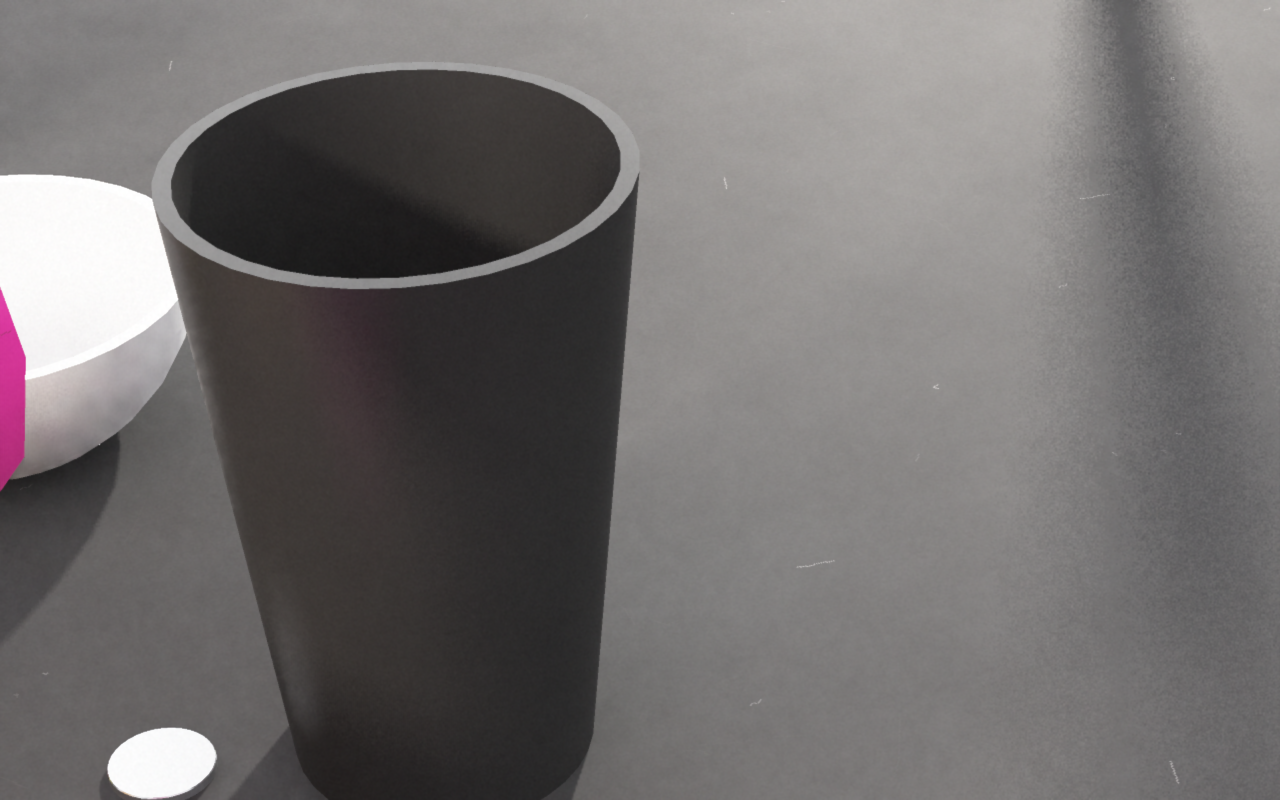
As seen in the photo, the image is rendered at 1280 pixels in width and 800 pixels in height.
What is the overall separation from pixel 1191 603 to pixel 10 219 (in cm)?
26.7

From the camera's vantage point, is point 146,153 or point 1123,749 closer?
point 1123,749

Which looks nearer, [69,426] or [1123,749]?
[1123,749]

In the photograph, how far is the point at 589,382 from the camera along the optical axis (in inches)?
16.46

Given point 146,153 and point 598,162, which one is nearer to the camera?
point 598,162

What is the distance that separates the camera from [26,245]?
58.9cm

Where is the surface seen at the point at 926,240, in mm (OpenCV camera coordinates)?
(67, -37, 626)

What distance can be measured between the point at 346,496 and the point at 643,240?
0.748ft

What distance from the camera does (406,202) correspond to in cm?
46.0

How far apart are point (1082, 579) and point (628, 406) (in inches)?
4.29

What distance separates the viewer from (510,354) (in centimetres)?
40.1

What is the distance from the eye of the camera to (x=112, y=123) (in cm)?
69.0

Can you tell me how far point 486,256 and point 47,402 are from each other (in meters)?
0.11

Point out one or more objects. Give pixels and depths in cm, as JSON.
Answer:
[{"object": "cup", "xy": [415, 406], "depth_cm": 40.1}]

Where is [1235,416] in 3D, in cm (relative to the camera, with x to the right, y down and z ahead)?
(12.4, 0.3, 55.9)

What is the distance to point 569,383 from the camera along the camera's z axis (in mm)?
413

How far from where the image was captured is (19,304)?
0.59 m

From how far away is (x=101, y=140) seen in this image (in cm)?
68.2
